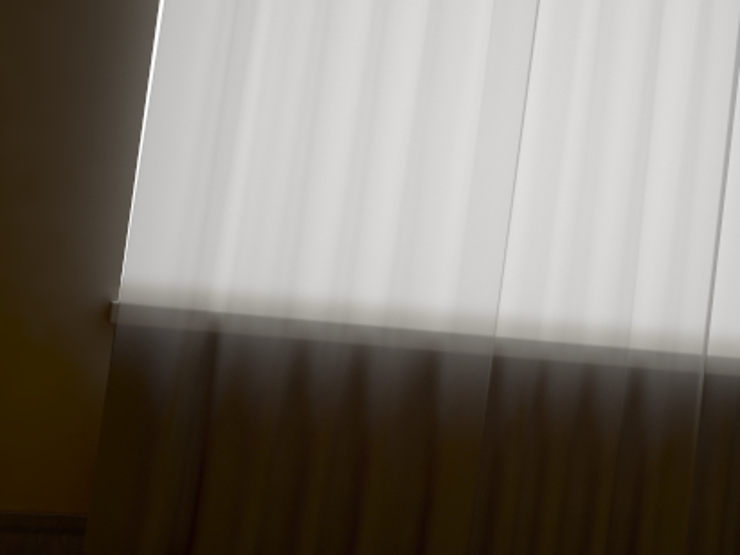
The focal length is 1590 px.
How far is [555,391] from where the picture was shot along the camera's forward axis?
3.11 m

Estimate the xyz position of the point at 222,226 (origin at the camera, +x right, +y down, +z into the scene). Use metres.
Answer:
(-0.27, -0.10, 2.94)

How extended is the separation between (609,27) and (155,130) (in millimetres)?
903

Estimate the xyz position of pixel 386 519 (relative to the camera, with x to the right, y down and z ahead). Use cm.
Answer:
(3, 44, 305)

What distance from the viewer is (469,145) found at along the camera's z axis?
305 cm

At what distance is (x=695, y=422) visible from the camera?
3.19 meters

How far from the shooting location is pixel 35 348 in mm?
2934

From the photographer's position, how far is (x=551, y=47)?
3063 mm

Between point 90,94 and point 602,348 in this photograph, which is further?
point 602,348

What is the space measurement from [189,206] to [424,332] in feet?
1.69

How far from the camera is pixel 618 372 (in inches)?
123

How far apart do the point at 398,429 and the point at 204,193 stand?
1.90ft

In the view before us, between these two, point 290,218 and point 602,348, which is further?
point 602,348

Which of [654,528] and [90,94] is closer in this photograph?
[90,94]

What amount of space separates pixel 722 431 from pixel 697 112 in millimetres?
641

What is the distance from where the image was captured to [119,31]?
115 inches

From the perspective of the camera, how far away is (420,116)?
9.73ft

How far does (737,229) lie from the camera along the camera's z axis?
321 cm

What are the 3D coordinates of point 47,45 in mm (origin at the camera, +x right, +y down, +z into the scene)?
(-583, -418, 2887)

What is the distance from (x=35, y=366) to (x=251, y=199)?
0.48 meters

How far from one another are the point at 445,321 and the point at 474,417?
0.18 metres
